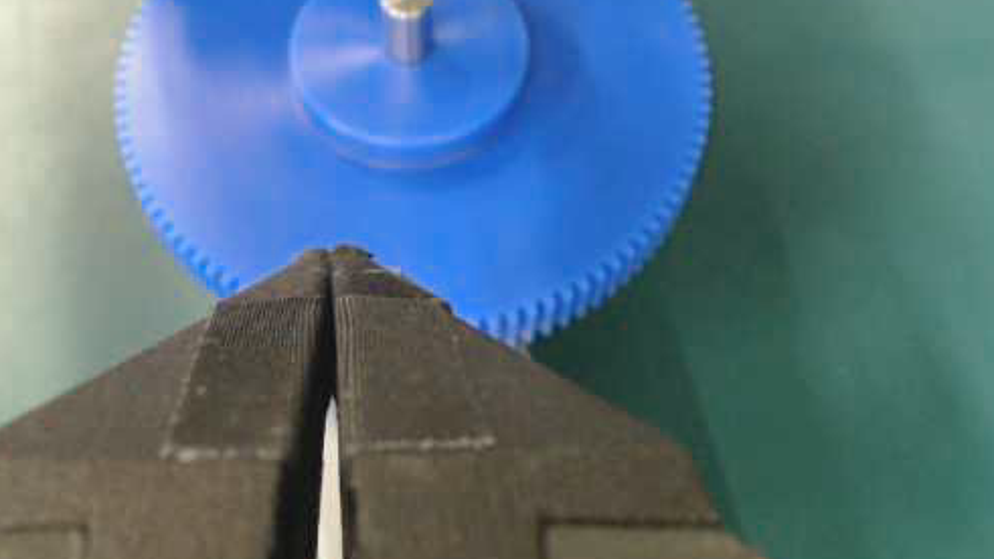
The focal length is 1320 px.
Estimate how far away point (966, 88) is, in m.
0.39
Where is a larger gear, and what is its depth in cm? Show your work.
Position in the image: (409, 152)
Edge pixels: (126, 43), (706, 136)
Apparent size = √((706 − 126)² + (136 − 43)²) = 587 px
Actual size ≈ 15.0 cm
Depth = focal length × actual size ÷ apparent size = 1320 × 15.0 ÷ 587 = 33.7 cm
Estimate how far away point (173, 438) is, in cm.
9.4
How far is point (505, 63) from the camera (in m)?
0.33
